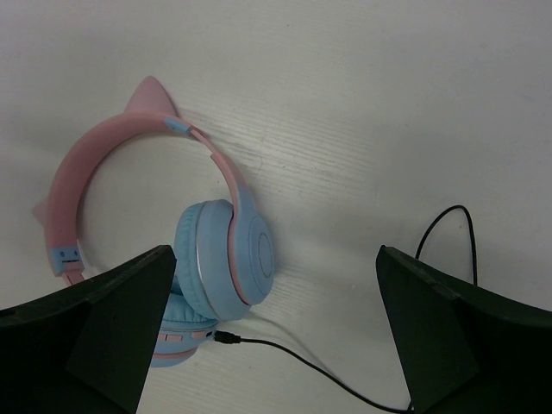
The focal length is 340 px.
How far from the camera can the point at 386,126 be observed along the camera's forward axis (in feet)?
0.897

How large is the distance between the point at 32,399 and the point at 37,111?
33.0cm

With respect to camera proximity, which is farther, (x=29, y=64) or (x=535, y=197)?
(x=29, y=64)

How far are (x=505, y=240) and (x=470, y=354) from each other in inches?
9.12

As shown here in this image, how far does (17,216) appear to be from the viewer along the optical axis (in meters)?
0.323

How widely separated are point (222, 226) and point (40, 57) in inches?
10.08

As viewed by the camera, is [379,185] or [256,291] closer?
[256,291]

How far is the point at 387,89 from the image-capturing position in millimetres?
272

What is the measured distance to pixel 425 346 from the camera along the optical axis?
10.0 cm

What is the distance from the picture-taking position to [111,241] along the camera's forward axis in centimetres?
31.0

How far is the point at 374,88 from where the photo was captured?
10.78 inches

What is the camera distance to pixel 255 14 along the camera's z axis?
0.286 m

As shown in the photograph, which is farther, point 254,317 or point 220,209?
point 254,317

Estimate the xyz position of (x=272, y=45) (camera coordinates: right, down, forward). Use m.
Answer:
(0.000, -0.135, 0.284)

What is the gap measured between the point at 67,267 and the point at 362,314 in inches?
9.85

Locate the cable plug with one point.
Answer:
[226,338]

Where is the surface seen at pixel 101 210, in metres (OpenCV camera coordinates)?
(-0.158, 0.004, 0.311)

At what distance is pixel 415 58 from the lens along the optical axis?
0.882ft
